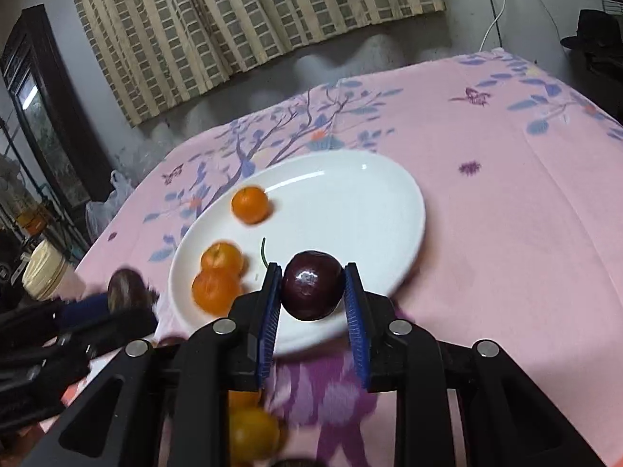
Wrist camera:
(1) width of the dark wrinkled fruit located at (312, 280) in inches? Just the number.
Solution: 1.0
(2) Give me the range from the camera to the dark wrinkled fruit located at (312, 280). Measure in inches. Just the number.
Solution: 4.3
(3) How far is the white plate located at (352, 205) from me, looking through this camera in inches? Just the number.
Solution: 11.8
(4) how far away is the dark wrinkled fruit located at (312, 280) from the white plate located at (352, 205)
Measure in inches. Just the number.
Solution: 7.8
